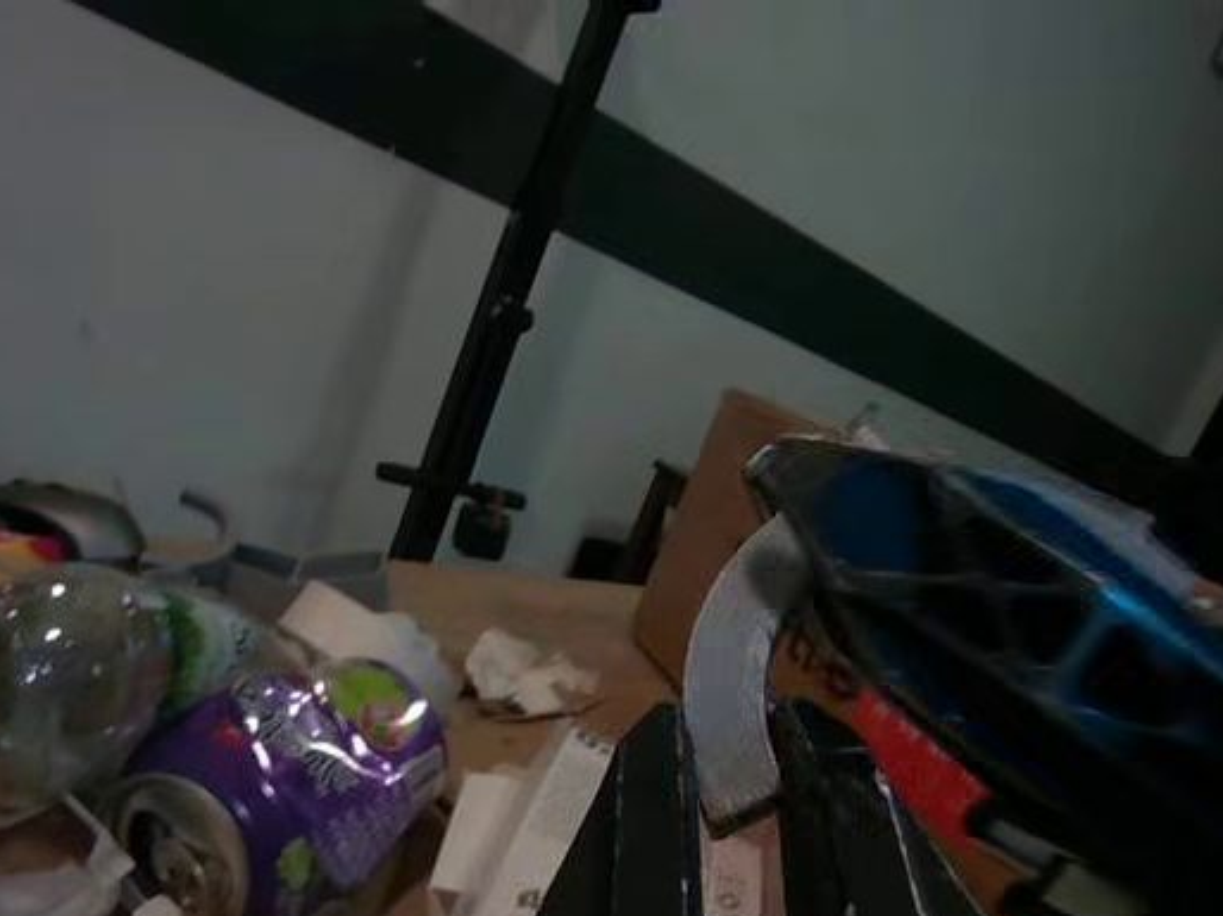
Between the grey strip and the purple can, the one more in the foreground is the grey strip.
The purple can is approximately 7 centimetres in width.
The actual length of the purple can is close to 10 centimetres.
